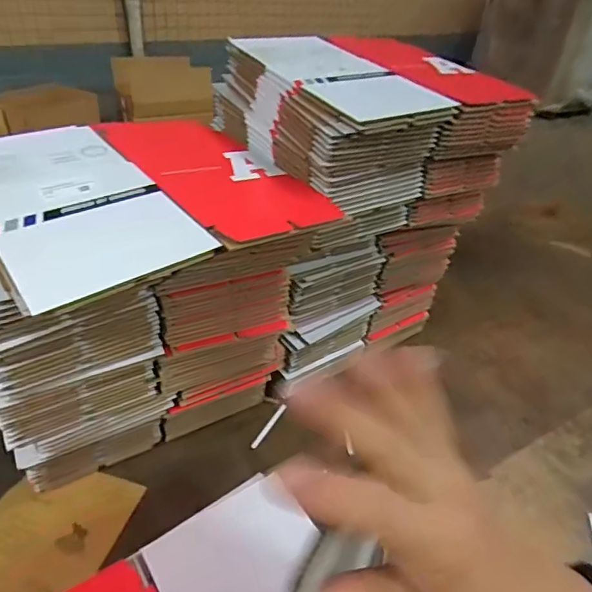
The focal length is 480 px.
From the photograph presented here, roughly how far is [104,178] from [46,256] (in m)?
0.15

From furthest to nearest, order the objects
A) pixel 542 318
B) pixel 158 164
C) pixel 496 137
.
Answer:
pixel 542 318 > pixel 496 137 > pixel 158 164

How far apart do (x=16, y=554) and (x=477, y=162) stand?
2.603 feet

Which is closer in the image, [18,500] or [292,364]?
[18,500]

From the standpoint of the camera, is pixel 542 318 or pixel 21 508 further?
pixel 542 318

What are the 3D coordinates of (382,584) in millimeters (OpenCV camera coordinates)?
(38, 127, 211)

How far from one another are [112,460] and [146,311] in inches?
10.50

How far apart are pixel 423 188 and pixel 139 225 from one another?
0.40 meters

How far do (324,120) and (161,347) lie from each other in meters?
0.33

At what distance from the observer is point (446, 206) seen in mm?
743

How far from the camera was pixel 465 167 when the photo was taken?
70.9 centimetres

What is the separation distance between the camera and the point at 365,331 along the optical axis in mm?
839

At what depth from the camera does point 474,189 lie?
0.74 m

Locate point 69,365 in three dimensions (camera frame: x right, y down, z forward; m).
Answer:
(-0.240, 0.074, 0.511)

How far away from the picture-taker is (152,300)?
52.3 centimetres

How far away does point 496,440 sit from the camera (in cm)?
77.8

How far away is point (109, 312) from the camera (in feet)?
1.65

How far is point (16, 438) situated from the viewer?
52.8 cm

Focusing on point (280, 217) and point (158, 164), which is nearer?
point (280, 217)

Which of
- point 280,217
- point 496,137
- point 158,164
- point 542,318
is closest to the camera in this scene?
point 280,217

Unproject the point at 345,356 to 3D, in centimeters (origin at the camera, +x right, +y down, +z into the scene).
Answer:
(8.6, 10.7, 84.1)

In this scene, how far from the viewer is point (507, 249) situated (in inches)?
49.83

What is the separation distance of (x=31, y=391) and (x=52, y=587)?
0.23 metres
